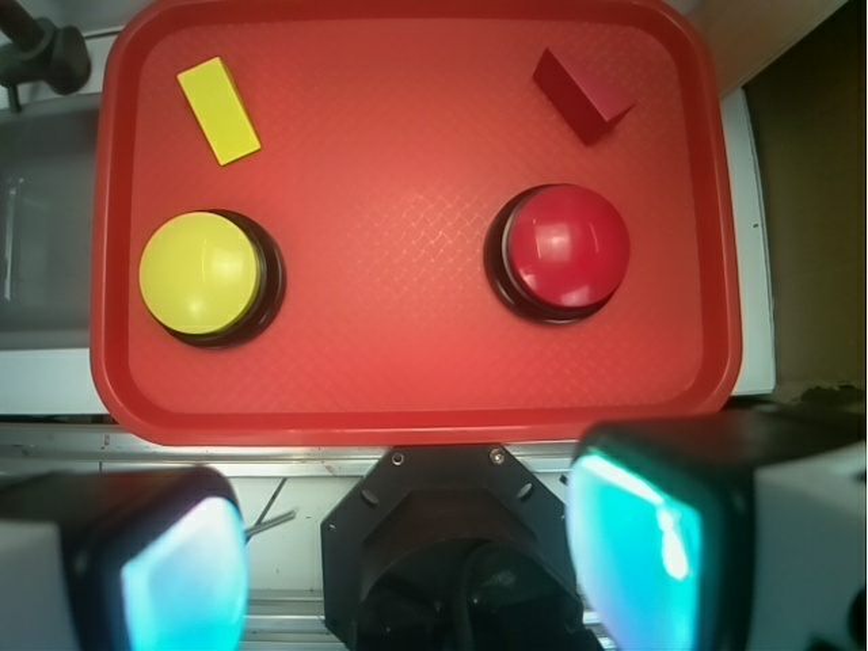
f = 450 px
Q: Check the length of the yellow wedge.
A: 68 mm
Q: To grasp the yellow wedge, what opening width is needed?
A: 32 mm
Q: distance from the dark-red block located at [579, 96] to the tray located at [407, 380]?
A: 209 mm
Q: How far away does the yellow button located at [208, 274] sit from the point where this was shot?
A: 252 mm
